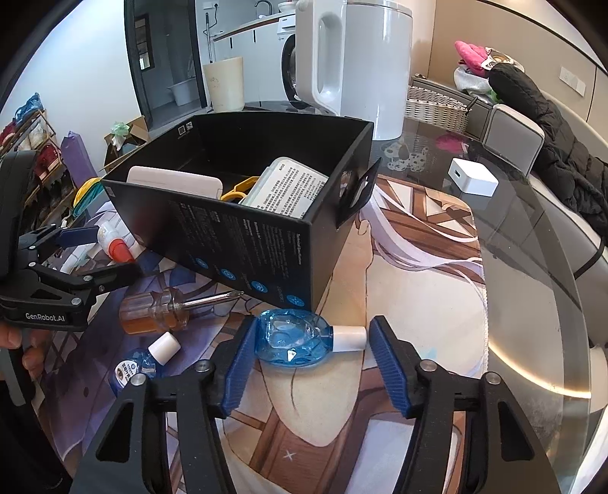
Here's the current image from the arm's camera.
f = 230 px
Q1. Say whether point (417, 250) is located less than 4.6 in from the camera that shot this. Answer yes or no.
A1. No

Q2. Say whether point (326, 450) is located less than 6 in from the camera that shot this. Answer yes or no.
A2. Yes

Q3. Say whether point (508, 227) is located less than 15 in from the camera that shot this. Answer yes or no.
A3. Yes

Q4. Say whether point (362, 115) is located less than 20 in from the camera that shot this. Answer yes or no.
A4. Yes

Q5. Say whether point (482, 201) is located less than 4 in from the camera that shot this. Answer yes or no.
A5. No

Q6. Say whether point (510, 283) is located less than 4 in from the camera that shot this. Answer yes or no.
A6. No

